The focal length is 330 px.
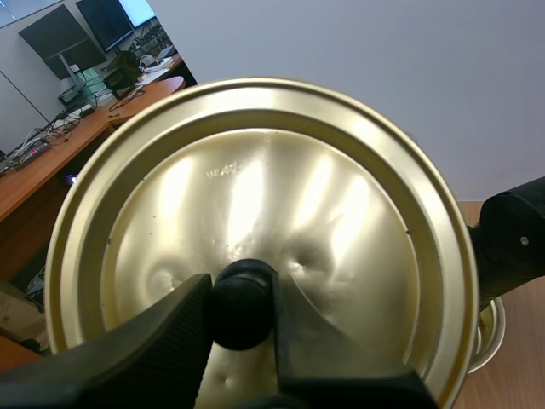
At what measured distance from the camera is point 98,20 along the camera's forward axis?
2707 millimetres

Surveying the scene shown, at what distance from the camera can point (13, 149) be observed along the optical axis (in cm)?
245.4

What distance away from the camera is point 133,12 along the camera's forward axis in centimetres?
304.8

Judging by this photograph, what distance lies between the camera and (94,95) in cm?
250.8

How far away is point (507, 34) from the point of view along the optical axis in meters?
0.370

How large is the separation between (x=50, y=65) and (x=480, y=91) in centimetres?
320.1

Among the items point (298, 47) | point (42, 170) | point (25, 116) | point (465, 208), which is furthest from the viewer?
point (25, 116)

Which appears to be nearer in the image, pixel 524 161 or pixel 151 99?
pixel 524 161

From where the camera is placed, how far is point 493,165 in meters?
0.501

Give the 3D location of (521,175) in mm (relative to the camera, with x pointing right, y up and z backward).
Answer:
(370, 42, -499)

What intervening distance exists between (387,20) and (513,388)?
0.451 meters

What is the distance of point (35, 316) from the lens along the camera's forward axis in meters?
1.946

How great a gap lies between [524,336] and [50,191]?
2526 millimetres

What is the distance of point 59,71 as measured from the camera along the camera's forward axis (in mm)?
2663

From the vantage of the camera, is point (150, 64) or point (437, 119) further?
point (150, 64)

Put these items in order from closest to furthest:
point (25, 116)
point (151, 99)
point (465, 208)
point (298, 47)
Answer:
point (298, 47) → point (465, 208) → point (151, 99) → point (25, 116)

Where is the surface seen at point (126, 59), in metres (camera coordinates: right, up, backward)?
(-1.170, 1.112, -2.526)

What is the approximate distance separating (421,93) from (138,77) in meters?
2.552

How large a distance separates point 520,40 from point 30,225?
2537 millimetres

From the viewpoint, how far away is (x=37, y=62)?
2.590 meters

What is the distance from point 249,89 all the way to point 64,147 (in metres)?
2.220

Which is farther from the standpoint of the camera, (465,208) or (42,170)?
(42,170)

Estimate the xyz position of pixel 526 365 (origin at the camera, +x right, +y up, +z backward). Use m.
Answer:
(0.284, -0.186, -0.376)
